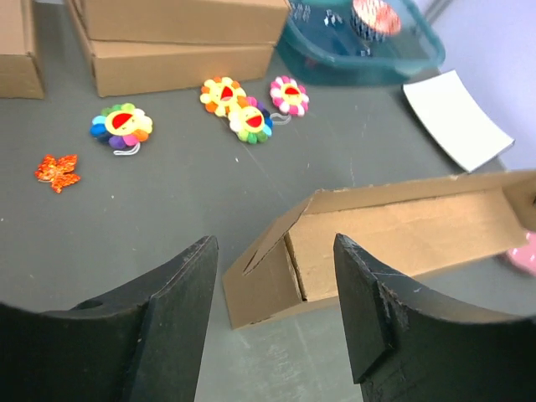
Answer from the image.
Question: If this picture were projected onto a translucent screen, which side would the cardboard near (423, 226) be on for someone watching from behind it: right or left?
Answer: left

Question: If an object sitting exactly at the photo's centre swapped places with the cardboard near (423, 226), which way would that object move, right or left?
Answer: right

